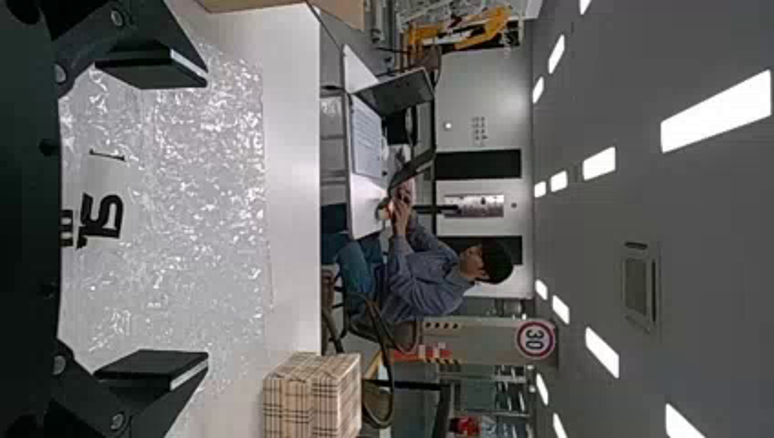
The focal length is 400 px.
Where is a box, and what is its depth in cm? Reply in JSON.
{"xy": [313, 384], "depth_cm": 45.8}
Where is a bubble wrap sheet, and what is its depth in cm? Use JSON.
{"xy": [168, 285], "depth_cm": 32.1}
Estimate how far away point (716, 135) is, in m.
2.650
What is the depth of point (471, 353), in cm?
721.4
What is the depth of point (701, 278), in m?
2.800
